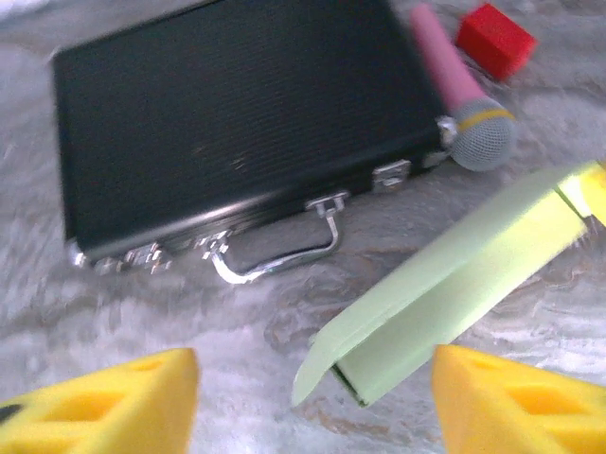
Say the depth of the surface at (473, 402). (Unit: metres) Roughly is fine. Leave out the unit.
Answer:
0.07
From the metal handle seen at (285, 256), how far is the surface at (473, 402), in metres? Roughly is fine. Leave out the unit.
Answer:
0.24
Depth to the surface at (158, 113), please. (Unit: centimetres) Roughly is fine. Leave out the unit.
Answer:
29
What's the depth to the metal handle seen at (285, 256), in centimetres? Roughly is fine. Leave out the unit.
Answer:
30
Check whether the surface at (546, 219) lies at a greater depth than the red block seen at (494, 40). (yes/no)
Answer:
No
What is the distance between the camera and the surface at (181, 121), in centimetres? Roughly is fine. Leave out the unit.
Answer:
29
